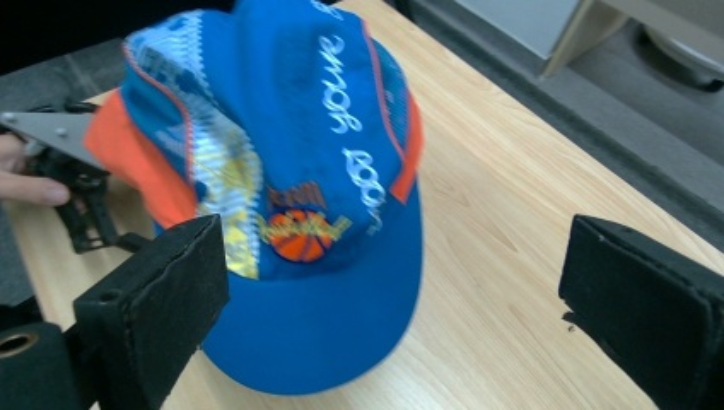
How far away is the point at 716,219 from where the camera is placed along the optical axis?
3.824 feet

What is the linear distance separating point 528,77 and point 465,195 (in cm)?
126.6

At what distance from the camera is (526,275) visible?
0.386 m

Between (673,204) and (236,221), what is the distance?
1.465m

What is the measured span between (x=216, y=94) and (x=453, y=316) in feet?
0.974

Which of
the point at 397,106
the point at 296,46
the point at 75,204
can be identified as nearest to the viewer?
the point at 296,46

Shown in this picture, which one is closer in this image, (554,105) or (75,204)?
(75,204)

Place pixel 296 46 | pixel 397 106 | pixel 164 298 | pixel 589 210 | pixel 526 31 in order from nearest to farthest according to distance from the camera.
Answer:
pixel 164 298, pixel 296 46, pixel 397 106, pixel 589 210, pixel 526 31

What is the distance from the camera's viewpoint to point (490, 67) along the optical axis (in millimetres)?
1496

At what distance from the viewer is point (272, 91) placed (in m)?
0.161

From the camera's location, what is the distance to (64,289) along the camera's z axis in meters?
0.354

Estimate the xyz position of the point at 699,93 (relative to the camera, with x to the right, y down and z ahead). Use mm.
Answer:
(1351, -446, 1476)

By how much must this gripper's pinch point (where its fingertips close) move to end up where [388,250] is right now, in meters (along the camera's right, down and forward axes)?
(0.007, 0.020, 0.106)

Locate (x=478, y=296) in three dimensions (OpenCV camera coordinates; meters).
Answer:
(0.118, 0.092, 0.372)

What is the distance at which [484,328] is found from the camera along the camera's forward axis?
356mm

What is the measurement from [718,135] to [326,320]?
70.42 inches

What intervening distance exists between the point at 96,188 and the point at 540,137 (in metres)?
0.507

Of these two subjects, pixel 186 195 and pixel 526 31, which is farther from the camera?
pixel 526 31

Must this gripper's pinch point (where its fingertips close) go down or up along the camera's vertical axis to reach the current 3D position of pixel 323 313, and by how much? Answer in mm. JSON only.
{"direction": "down", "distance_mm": 53}

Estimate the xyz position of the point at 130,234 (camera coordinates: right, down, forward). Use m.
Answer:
(-0.215, 0.028, 0.345)

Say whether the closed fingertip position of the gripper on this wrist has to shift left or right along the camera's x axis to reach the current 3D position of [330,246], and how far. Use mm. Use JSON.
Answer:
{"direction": "left", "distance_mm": 24}

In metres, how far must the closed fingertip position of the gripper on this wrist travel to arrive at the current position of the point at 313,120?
0.087

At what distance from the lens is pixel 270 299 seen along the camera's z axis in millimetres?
195

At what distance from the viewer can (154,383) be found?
0.206ft

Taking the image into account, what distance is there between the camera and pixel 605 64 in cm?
154.3

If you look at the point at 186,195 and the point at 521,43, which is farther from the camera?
the point at 521,43

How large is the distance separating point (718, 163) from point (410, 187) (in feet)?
5.332
